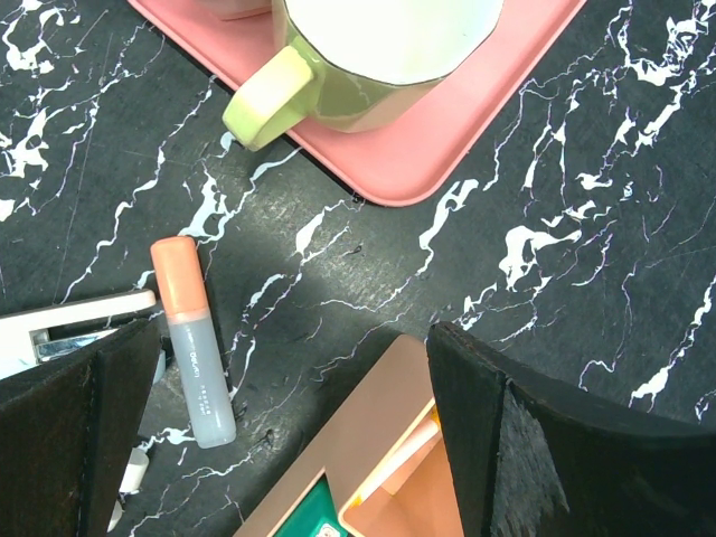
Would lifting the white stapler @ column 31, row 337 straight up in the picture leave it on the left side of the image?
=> yes
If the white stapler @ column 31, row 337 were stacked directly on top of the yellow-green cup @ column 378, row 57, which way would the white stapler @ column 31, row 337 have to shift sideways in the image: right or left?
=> right
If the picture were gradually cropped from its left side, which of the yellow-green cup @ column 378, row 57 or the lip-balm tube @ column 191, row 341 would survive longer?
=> the yellow-green cup
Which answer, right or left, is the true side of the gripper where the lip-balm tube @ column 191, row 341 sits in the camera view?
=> left
